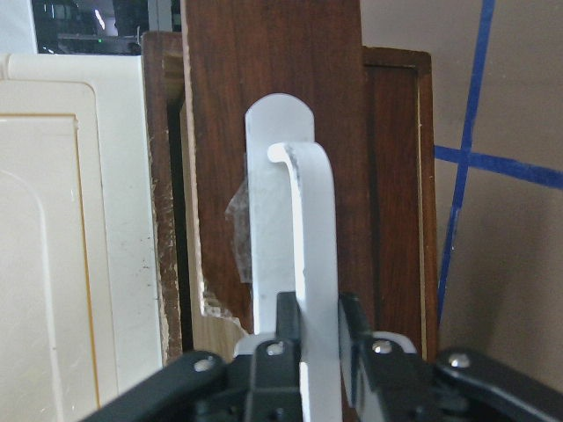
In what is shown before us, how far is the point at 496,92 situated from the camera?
253 millimetres

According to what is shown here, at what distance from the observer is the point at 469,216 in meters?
0.283

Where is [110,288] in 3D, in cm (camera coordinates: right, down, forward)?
(-10.8, 4.8, 24.9)

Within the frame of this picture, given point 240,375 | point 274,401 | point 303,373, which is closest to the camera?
point 274,401

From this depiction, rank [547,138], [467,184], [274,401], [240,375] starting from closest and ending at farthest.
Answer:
[274,401], [240,375], [547,138], [467,184]

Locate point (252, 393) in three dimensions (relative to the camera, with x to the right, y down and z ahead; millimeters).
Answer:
(-7, 38, 84)

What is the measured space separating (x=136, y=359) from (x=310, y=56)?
20.4cm

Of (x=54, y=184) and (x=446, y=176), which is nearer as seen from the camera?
(x=54, y=184)

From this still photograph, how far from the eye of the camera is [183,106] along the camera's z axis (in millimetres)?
243

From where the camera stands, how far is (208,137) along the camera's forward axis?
16.3 centimetres

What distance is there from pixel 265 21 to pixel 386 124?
153 mm

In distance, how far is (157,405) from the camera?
88 mm

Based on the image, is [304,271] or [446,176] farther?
[446,176]

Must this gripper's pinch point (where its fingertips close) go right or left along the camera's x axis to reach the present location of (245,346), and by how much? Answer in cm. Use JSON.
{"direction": "left", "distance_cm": 2.4}

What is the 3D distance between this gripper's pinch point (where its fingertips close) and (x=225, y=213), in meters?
0.053

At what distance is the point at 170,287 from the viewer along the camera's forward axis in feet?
0.829

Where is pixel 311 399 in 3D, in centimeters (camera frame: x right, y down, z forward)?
(0.8, 6.5, 14.1)

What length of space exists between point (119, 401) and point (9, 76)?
0.704ft

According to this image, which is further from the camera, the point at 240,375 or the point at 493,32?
the point at 493,32

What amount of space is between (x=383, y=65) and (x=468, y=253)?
0.145 m

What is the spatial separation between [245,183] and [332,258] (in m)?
0.048

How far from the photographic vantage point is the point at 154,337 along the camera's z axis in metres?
0.256

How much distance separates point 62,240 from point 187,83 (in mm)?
138

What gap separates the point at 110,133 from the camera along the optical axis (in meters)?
0.244

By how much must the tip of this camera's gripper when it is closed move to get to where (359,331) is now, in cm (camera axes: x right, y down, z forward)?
(1.0, -0.2, -3.6)

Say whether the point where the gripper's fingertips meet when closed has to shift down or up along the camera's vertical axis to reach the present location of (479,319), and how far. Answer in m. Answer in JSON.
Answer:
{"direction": "down", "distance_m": 0.037}

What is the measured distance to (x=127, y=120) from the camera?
0.807 feet
